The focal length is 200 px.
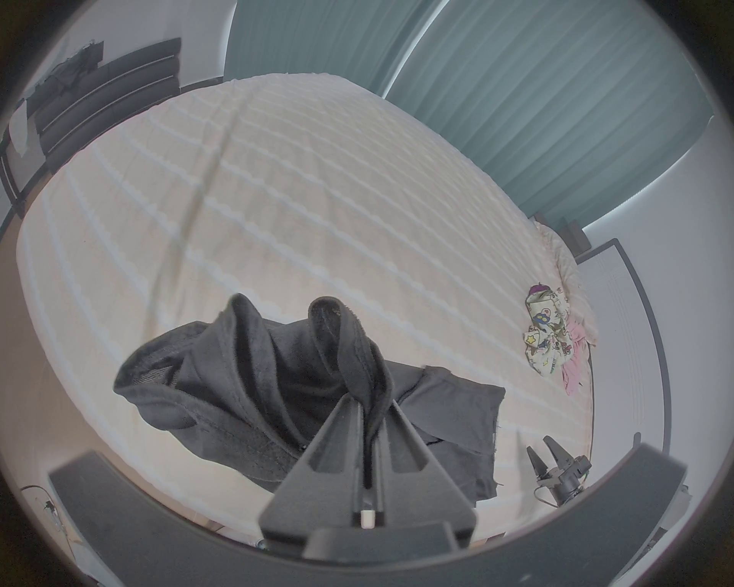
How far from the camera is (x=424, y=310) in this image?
1.010 ft

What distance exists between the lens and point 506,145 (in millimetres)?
946

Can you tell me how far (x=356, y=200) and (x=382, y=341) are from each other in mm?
250

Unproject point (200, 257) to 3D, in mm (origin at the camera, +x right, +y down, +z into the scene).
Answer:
(-200, -44, 193)

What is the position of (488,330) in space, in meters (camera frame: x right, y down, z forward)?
(0.250, 0.075, 0.363)

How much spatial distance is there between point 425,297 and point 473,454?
260 millimetres

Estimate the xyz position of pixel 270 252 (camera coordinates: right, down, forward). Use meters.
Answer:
(-0.123, -0.053, 0.236)

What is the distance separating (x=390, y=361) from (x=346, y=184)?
0.32 m

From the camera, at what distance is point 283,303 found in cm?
22.1

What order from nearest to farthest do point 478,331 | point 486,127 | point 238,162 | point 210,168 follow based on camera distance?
point 210,168 → point 238,162 → point 478,331 → point 486,127

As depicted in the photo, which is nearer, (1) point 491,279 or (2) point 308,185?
(2) point 308,185

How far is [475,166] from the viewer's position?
864 mm

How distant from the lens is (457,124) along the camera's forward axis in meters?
0.98

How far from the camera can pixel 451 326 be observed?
32.1cm

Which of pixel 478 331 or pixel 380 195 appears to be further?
pixel 380 195

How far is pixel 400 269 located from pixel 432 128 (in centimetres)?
137.8

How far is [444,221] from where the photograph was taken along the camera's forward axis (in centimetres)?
44.5

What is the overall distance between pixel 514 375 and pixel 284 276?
1.583ft

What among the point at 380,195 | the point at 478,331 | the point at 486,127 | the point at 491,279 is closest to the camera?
the point at 478,331

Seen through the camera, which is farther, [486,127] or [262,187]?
[486,127]

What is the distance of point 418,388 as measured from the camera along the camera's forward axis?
22.9 cm

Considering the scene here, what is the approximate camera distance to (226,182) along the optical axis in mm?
242

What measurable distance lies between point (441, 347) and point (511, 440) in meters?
0.28
